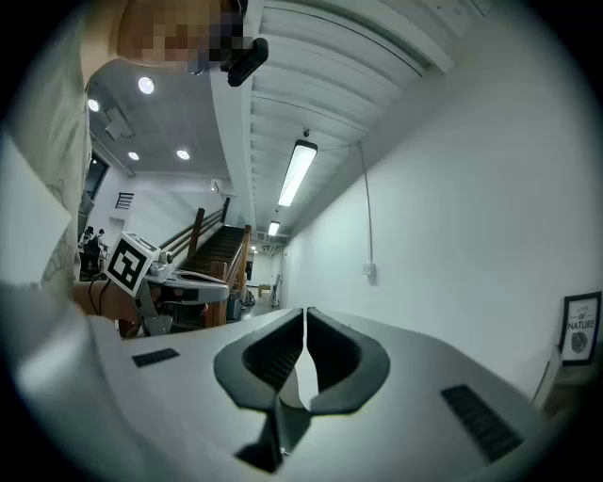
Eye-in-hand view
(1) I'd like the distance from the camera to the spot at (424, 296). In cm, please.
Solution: I'd estimate 46.2 cm.
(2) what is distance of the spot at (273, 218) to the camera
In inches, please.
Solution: Depth: 105.9 in.
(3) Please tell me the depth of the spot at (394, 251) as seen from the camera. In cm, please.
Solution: The spot at (394, 251) sits about 65.6 cm away.
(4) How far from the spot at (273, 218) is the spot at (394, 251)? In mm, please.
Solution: Around 2360 mm.
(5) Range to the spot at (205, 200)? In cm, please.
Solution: It's roughly 263.1 cm from the lens.
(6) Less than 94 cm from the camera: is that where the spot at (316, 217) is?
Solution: nope
